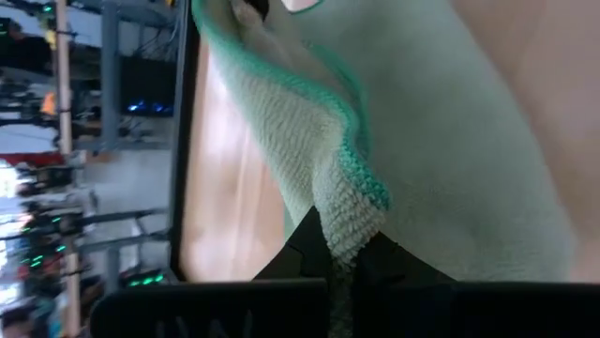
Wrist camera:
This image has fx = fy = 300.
By my estimate, the point at [570, 146] is 13 centimeters from the camera.
By my estimate, the point at [138, 58] is 251 centimeters from the camera.
Taking depth into account, the point at [466, 157] and the point at [472, 136] are 1 centimeter apart.
The point at [26, 203] lies at roughly 357 centimeters from the camera.
Relative to the camera, the point at [466, 157] sits at a depth of 15 centimeters.
The point at [211, 32] sits 10 centimeters from the camera.
From where the picture was taken, the point at [173, 59] is about 270 centimeters away.
